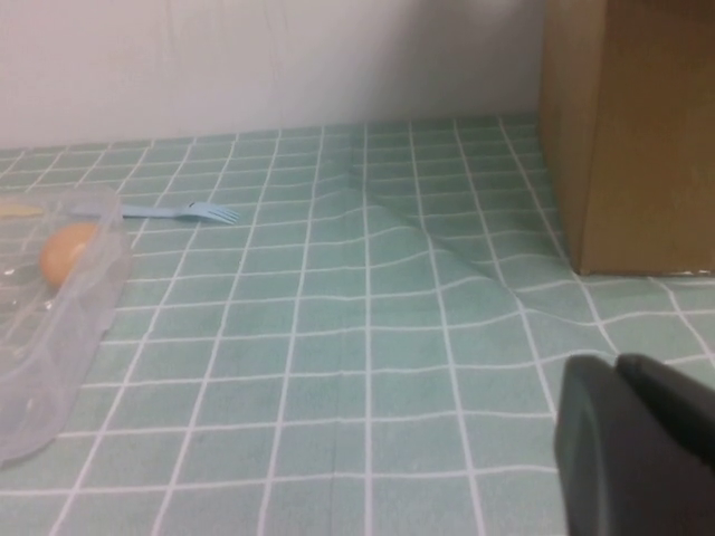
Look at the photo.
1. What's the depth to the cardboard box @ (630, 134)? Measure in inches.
15.2in
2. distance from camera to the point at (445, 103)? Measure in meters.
0.719m
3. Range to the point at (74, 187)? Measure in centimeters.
66.9cm
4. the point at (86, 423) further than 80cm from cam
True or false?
False
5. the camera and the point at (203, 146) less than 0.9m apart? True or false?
True
